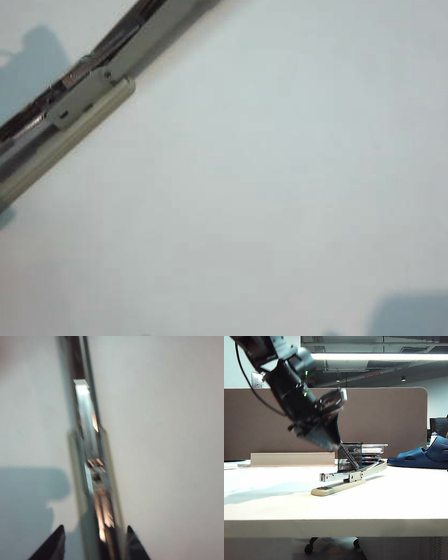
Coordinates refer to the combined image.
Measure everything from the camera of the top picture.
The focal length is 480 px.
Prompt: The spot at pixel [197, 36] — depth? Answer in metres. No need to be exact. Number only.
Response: 0.34

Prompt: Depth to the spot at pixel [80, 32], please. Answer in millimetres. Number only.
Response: 379

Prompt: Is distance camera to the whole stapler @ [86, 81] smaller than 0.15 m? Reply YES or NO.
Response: NO.

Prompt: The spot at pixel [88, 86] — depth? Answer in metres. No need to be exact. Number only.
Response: 0.32

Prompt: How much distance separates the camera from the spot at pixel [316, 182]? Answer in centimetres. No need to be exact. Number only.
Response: 27

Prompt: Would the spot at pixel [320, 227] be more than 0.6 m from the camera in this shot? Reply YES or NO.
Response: NO.

